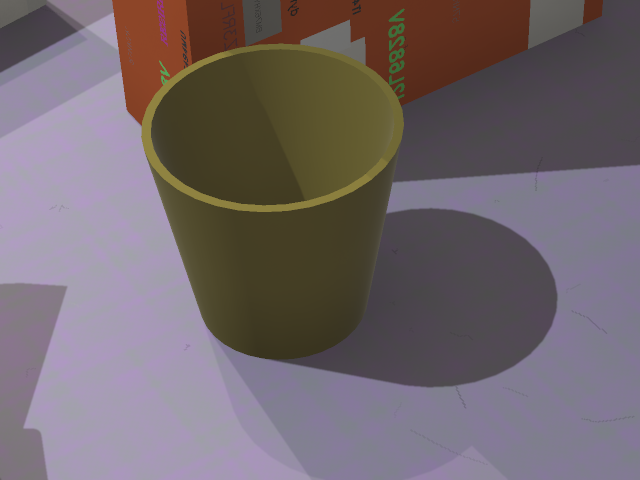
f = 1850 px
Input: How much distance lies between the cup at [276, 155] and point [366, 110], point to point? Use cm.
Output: 4.3 centimetres
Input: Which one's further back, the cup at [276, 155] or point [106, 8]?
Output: point [106, 8]
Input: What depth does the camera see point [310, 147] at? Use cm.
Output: 62.4 centimetres
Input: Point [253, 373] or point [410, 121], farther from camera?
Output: point [410, 121]
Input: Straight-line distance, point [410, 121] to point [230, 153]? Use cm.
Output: 9.9 centimetres
